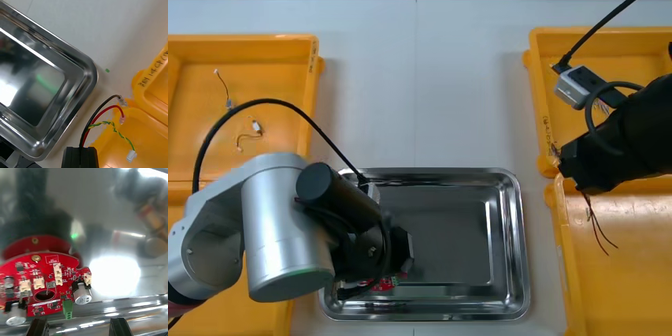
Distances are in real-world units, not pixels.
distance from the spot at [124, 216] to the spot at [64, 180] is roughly six centimetres
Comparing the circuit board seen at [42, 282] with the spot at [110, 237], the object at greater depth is the spot at [110, 237].
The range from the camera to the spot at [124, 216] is thirteen centimetres.
